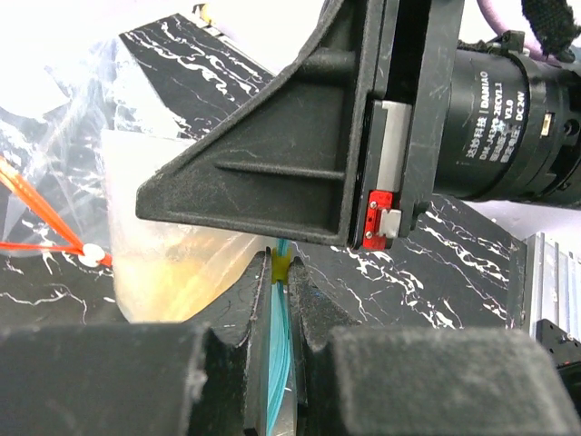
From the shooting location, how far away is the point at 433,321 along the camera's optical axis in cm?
43.7

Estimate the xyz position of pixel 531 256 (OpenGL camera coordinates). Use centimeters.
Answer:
(41.4, -6.1, -58.8)

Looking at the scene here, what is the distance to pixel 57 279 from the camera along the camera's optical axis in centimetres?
31.8

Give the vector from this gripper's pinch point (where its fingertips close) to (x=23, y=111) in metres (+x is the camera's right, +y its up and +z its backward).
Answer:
(-0.185, 0.097, -0.102)

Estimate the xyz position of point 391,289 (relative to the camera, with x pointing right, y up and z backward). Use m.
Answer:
(0.134, -0.086, -0.443)

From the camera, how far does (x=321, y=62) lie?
4.65 inches

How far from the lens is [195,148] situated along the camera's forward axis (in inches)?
5.08

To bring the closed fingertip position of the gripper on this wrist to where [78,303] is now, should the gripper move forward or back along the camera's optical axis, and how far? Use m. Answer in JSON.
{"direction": "forward", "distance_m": 0.163}

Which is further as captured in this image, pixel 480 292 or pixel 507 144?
pixel 480 292

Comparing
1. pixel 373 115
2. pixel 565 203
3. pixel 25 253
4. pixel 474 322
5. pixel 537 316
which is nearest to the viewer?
pixel 373 115

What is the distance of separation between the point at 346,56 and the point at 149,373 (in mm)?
116

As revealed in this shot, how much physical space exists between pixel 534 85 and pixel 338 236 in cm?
8.4

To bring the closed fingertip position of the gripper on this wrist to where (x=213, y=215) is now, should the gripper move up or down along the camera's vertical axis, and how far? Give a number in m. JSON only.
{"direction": "up", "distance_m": 0.021}

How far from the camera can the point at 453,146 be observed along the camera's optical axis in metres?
0.122

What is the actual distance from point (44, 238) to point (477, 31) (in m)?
0.593

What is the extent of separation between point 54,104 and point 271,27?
0.482m

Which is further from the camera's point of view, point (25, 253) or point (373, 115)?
point (25, 253)

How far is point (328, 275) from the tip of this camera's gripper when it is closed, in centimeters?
28.2

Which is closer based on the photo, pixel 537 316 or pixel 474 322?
pixel 474 322

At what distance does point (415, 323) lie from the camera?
1.398ft

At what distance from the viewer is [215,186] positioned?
131mm

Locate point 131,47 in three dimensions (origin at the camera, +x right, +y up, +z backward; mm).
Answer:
(-232, 262, -534)

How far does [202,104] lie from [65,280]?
30.9 cm

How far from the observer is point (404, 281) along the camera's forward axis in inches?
18.04

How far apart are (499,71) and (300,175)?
0.078 metres

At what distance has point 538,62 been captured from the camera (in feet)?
0.421

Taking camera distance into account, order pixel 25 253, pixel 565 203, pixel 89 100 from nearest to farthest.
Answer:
pixel 565 203 → pixel 25 253 → pixel 89 100
